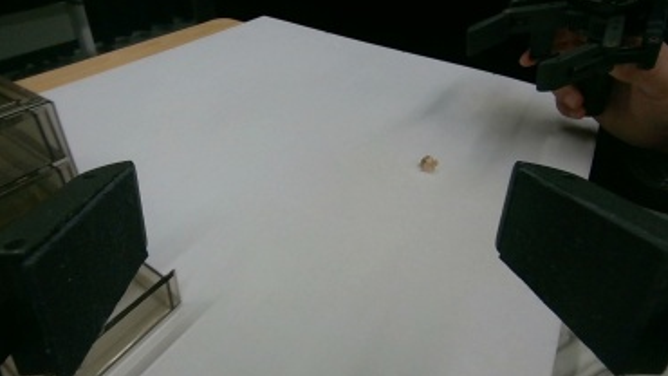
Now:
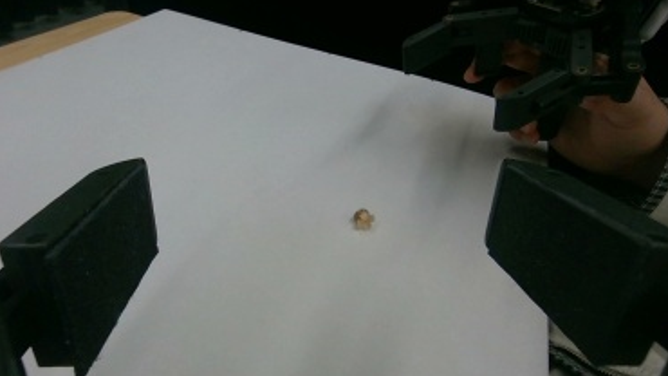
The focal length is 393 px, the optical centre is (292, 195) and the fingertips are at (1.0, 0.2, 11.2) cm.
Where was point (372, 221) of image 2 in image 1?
[436, 165]
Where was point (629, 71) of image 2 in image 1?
[650, 43]
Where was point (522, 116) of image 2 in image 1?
[558, 78]
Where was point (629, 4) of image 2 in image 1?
out of view
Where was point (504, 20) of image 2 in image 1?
[555, 11]
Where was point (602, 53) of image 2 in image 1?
[638, 37]
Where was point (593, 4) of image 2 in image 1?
out of view
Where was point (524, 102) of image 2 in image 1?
[561, 66]
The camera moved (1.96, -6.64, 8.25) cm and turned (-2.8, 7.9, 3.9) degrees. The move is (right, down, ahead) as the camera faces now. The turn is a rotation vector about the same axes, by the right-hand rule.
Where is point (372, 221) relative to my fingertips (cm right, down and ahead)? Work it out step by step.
Same point in image 1: (436, 165)
Lens distortion: small
Without the rotation = (436, 165) rotated by (2.8, -7.9, -3.9) degrees = (375, 140)
Shift in y = 140 - 221 = -81 px
Pixels from centre = 140 - 195 = -55 px
Depth = (focal length * move down - pixels from centre * move ahead) / shift = (393 * (-6.64) - (-55) * 8.25) / (-81) = (-2609.52 - (-453.75)) / (-81) = -2155.77 / (-81) = 26.6 cm
Right of the camera = (x - centre x) * depth / focal length = (372 - 292) * 26.6 / 393 = 5.4 cm
Down from the camera = (y - centre y) * depth / focal length = (221 - 195) * 26.6 / 393 = 1.8 cm
Offset = (right, down, depth) - fingertips = (5.4, 1.8, 26.6) - (1.0, 0.2, 11.2) = (4.4, 1.6, 15.4) cm
If I closed now, would that point be between the fingertips? no
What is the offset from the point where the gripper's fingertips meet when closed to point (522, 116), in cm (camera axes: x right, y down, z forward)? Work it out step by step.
Same point in image 1: (558, 78)
Lens distortion: small
Without the rotation = (558, 78) rotated by (2.8, -7.9, -3.9) degrees = (480, 52)
Shift in y = 52 - 116 = -64 px
Pixels from centre = 52 - 195 = -143 px
Depth = (focal length * move down - pixels from centre * move ahead) / shift = (393 * (-6.64) - (-143) * 8.25) / (-64) = (-2609.52 - (-1179.75)) / (-64) = -1429.77 / (-64) = 22.3 cm
Right of the camera ≈ 13.2 cm
Down from the camera ≈ -4.5 cm
Offset = (right, down, depth) - fingertips = (13.2, -4.5, 22.3) - (1.0, 0.2, 11.2) = (12.2, -4.7, 11.1) cm
If I closed now, would that point be between the fingertips? no
